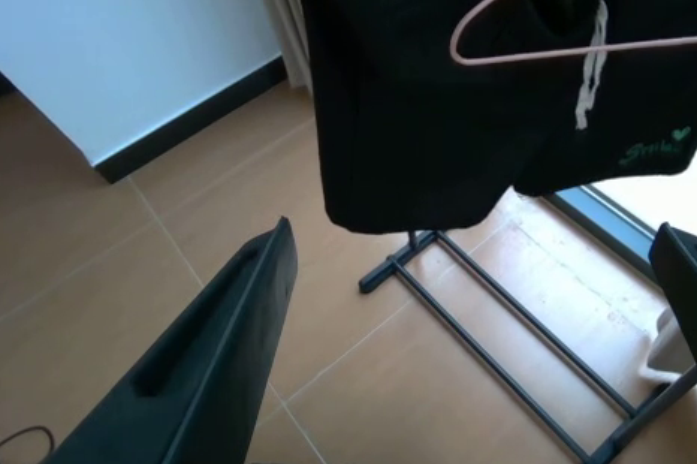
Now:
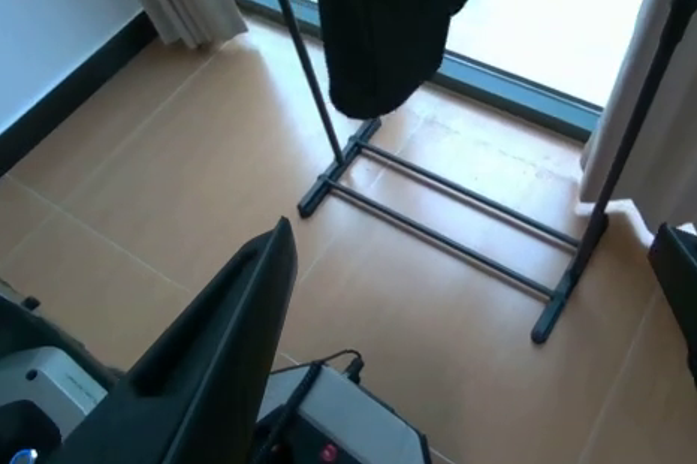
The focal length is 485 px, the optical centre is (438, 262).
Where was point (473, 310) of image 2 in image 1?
[499, 446]
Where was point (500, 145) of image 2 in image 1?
[579, 273]
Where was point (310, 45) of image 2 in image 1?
hidden
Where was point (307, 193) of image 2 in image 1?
[372, 271]
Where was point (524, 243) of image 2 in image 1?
[574, 390]
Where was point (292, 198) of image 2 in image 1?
[356, 273]
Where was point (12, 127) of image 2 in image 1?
[145, 137]
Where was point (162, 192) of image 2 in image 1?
[246, 229]
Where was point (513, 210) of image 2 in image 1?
[570, 349]
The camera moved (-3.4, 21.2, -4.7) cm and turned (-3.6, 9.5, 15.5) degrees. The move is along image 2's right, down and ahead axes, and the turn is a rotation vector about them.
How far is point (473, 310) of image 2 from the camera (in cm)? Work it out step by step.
Same point in image 1: (499, 446)
Lens distortion: small
Corrected for the turn = (499, 446) rotated by (3.6, -9.5, -15.5) degrees = (460, 398)
Disparity in y = 398 - 310 = 88 px
Pixels from centre = 398 - 262 = 136 px
Depth = (focal length · move down - pixels from centre · move ahead) / disparity = (485 · 21.2 - 136 · (-4.7)) / 88 = (10282 - (-639.2)) / 88 = 10921.2 / 88 = 124.1 cm
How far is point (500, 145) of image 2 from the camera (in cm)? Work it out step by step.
Same point in image 1: (579, 273)
Lens distortion: small
Corrected for the turn = (579, 273) rotated by (3.6, -9.5, -15.5) degrees = (490, 217)
Disparity in y = 217 - 145 = 72 px
Pixels from centre = 217 - 262 = -45 px
Depth = (focal length · move down - pixels from centre · move ahead) / disparity = (485 · 21.2 - (-45) · (-4.7)) / 72 = (10282 - 211.5) / 72 = 10070.5 / 72 = 139.9 cm
